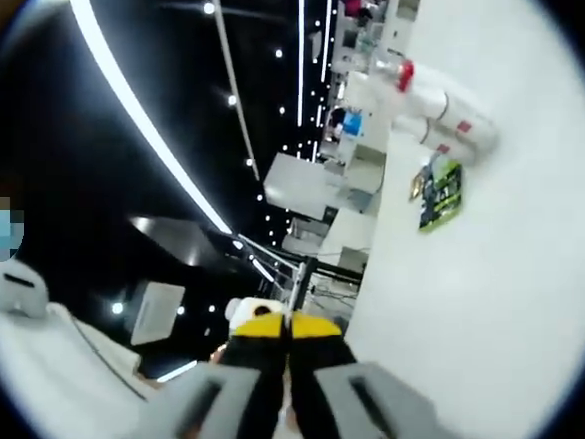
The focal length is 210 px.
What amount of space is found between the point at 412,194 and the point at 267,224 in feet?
18.58

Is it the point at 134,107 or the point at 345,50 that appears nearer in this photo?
the point at 134,107

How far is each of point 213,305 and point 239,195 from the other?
103.68 inches

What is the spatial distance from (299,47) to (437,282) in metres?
5.64

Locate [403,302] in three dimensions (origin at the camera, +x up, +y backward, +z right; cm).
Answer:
(-13.0, -27.8, 17.6)

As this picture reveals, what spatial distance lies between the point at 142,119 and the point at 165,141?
1.312ft

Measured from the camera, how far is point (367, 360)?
299mm

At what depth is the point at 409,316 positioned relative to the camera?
242 millimetres

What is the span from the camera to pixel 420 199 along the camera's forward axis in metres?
0.34

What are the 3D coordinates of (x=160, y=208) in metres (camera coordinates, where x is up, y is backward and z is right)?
(0.151, -2.432, -1.784)

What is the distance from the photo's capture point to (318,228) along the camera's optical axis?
553.6 centimetres

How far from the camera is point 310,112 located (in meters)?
5.58

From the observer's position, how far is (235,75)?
265.0 centimetres

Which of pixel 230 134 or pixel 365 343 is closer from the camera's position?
pixel 365 343

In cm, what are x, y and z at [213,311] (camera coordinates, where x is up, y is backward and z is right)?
(-220.8, -441.9, -188.1)

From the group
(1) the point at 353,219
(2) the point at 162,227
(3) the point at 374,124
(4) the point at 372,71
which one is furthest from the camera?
(3) the point at 374,124

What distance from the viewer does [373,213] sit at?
3.49 m

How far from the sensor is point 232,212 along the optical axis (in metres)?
4.39

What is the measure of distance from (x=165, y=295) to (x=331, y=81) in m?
6.65

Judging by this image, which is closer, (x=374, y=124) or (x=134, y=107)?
(x=134, y=107)

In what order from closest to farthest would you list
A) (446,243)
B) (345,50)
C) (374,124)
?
(446,243)
(374,124)
(345,50)

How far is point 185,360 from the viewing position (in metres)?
3.57

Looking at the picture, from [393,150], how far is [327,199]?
3.92 meters
